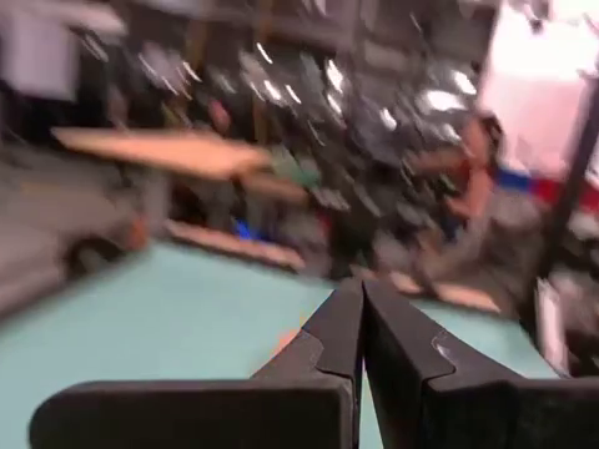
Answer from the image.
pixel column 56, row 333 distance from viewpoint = 43.5 cm
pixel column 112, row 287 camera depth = 55.6 cm
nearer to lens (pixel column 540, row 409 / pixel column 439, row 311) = pixel column 540, row 409
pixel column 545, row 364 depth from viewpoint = 57.8 cm
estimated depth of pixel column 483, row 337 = 62.5 cm
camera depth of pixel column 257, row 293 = 63.9 cm
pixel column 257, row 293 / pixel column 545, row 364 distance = 45.0 cm
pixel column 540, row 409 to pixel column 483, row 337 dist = 67.1 cm
